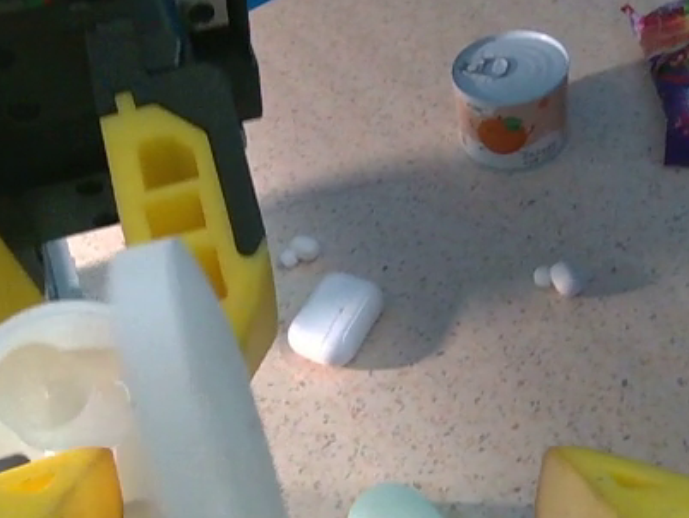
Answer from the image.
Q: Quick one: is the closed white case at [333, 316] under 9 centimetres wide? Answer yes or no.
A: yes
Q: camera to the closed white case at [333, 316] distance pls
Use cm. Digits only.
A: 39.4
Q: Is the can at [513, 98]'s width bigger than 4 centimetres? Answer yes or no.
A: yes
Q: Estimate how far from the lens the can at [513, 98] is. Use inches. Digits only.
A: 16.4
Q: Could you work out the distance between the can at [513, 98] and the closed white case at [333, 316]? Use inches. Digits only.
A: 6.9
